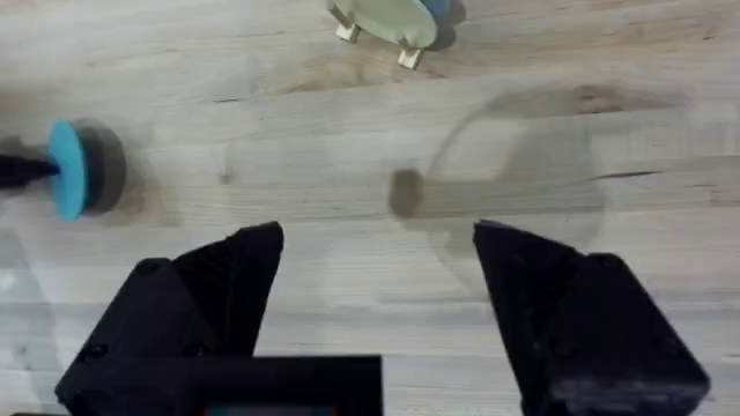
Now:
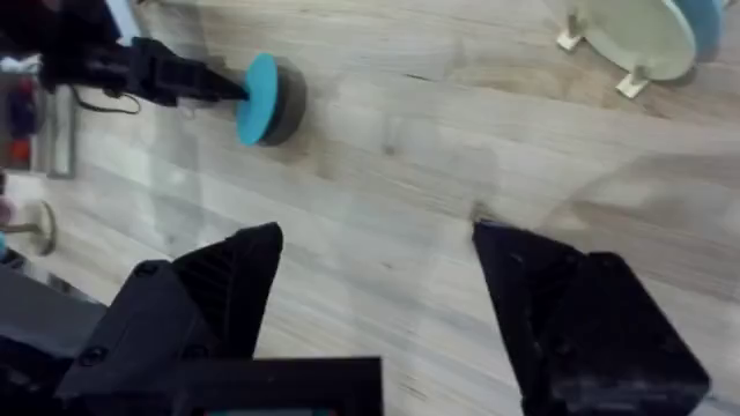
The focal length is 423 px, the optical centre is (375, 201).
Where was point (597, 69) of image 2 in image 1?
[380, 50]
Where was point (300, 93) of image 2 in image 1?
[114, 149]
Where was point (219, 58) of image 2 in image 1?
[12, 138]
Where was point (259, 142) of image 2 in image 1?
[86, 212]
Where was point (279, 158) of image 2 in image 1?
[115, 222]
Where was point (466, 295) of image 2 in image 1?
[342, 289]
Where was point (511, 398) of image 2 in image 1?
[412, 366]
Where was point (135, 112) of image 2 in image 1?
out of view
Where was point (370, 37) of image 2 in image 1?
[168, 74]
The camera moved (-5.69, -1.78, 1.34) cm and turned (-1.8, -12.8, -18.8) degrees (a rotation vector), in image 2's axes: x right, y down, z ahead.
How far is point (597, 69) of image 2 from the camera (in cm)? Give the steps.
Match in image 1: (380, 50)
Lens distortion: small
With the camera's turn undone = (380, 50) rotated by (1.8, 12.8, 18.8) degrees = (529, 55)
Shift in x = 529 - 597 = -68 px
Pixels from centre = 529 - 375 = 154 px
Depth = (focal length * move right - pixels from centre * move ahead) / shift = (423 * (-5.69) - 154 * 1.34) / (-68) = (-2406.87 - 206.36) / (-68) = -2613.23 / (-68) = 38.4 cm
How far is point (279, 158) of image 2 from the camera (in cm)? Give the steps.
Match in image 1: (115, 222)
Lens distortion: small
With the camera's turn undone = (115, 222) rotated by (1.8, 12.8, 18.8) degrees = (238, 145)
Shift in x = 238 - 279 = -41 px
Pixels from centre = 238 - 375 = -137 px
Depth = (focal length * move right - pixels from centre * move ahead) / shift = (423 * (-5.69) - (-137) * 1.34) / (-41) = (-2406.87 - (-183.58)) / (-41) = -2223.29 / (-41) = 54.2 cm
